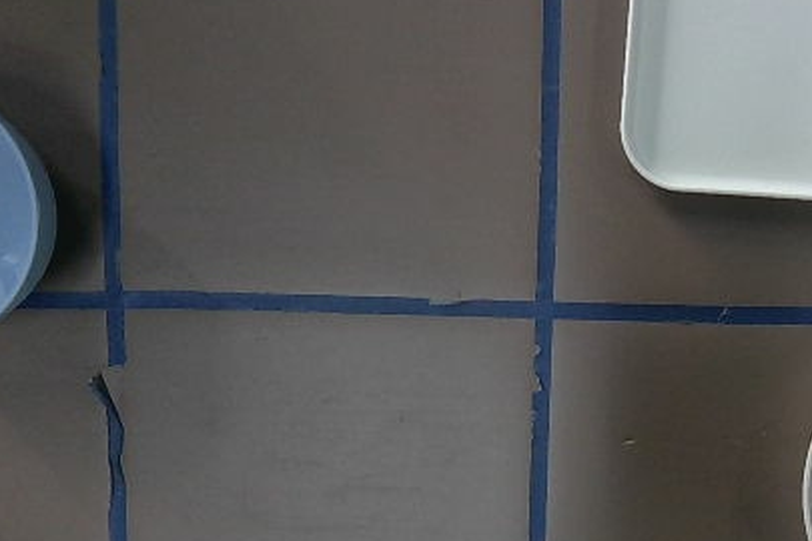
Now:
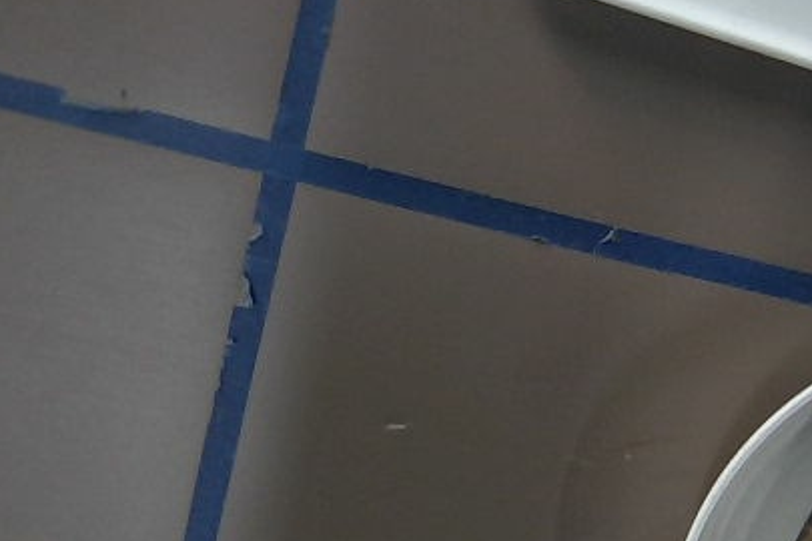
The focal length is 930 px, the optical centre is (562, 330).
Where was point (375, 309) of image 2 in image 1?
[606, 378]
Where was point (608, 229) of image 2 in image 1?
[723, 308]
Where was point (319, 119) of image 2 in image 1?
[557, 284]
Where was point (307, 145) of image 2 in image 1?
[554, 299]
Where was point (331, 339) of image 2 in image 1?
[585, 399]
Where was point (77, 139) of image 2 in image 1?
[439, 322]
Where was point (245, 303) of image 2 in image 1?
[538, 389]
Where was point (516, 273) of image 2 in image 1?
[677, 343]
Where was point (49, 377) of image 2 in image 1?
[442, 450]
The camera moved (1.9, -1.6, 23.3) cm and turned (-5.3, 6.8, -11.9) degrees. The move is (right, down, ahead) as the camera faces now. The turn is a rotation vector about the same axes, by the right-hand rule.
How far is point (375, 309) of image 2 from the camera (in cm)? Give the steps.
Same point in image 1: (606, 378)
Lens distortion: small
With the camera's turn undone = (606, 378) rotated by (5.3, -6.8, 11.9) degrees = (494, 289)
Shift in x = 494 - 375 = 119 px
Pixels from centre = 494 - 562 = -68 px
Depth = (focal length · move right - pixels from centre · move ahead) / shift = (930 · 1.9 - (-68) · 23.3) / 119 = (1767 - (-1584.4)) / 119 = 3351.4 / 119 = 28.2 cm
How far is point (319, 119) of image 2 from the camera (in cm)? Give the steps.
Same point in image 1: (557, 284)
Lens distortion: small
With the camera's turn undone = (557, 284) rotated by (5.3, -6.8, 11.9) degrees = (465, 185)
Shift in x = 465 - 319 = 146 px
Pixels from centre = 465 - 562 = -97 px
Depth = (focal length · move right - pixels from centre · move ahead) / shift = (930 · 1.9 - (-97) · 23.3) / 146 = (1767 - (-2260.1)) / 146 = 4027.1 / 146 = 27.6 cm
